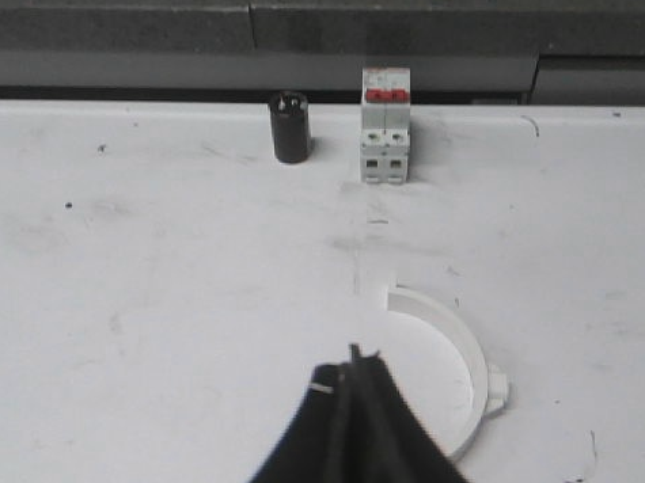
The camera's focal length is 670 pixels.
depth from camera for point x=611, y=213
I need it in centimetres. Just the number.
48.1

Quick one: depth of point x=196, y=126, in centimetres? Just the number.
56.1

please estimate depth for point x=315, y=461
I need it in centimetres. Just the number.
8.1

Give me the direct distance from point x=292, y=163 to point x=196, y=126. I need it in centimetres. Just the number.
9.5

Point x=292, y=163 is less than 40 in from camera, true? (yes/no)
Yes.

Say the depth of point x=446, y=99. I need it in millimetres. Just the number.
576

